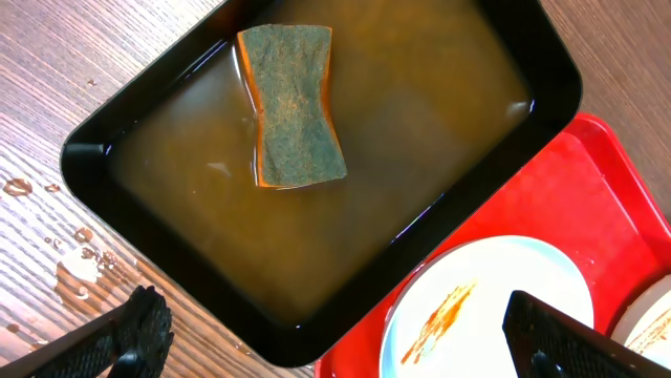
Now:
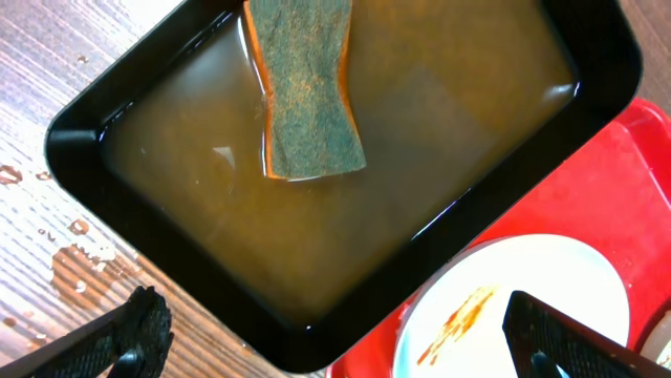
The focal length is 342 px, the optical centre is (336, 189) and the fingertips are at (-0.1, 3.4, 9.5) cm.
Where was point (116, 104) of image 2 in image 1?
[124, 121]
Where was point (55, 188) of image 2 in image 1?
[62, 199]
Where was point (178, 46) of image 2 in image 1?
[180, 70]
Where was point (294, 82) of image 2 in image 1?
[282, 101]
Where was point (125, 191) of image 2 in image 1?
[128, 200]
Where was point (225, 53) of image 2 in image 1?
[220, 76]
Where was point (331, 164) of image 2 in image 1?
[316, 173]
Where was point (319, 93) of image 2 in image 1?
[304, 111]
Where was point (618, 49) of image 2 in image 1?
[561, 71]
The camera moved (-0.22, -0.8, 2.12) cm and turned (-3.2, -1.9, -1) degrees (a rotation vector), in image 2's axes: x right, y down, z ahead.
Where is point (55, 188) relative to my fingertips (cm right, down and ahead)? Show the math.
Match in image 1: (62, 199)
Lens distortion: small
With the camera's turn undone = (62, 199) rotated by (3.2, 1.9, 1) degrees = (80, 175)
Disparity in x = 80 − 55 = 25 px
Pixels from centre = 80 − 336 = -256 px
Depth = (focal length × move right − pixels from centre × move ahead) ÷ disparity = (342 × (-0.22) − (-256) × 2.12) ÷ 25 = (-75.24 − (-542.72)) ÷ 25 = 467.48 ÷ 25 = 18.7 cm
Right of the camera ≈ -15.6 cm
Down from the camera ≈ -0.1 cm
Offset = (right, down, depth) − fingertips = (-15.6, -0.1, 18.7) − (-0.1, 3.4, 9.5) = (-15.5, -3.5, 9.2) cm
Between the fingers? no
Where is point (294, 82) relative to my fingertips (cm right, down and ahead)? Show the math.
Match in image 1: (282, 101)
Lens distortion: small
With the camera's turn undone = (282, 101) rotated by (3.2, 1.9, 1) degrees = (295, 80)
Disparity in y = 80 − 82 = -2 px, too small to triangulate
Estimated depth ≈ 16.7 cm
Right of the camera = (x − centre x) × depth ÷ focal length = (294 − 336) × 16.7 ÷ 342 = -2.1 cm
Down from the camera = (y − centre y) × depth ÷ focal length = (82 − 189) × 16.7 ÷ 342 = -5.2 cm
Offset = (right, down, depth) − fingertips = (-2.1, -5.2, 16.7) − (-0.1, 3.4, 9.5) = (-2.0, -8.6, 7.2) cm
Between the fingers? no
